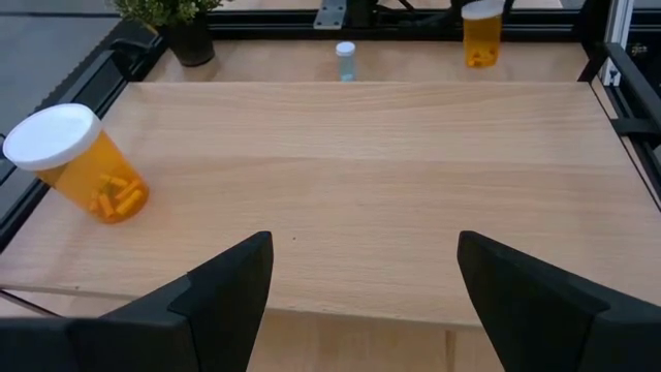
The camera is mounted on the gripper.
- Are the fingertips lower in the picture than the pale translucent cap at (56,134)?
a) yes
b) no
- a
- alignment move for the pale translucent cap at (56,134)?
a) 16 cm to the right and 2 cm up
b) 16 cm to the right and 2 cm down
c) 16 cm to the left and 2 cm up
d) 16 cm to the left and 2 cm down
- c
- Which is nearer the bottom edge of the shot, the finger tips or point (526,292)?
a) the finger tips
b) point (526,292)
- b
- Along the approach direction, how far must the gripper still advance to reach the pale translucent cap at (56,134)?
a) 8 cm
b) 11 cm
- a
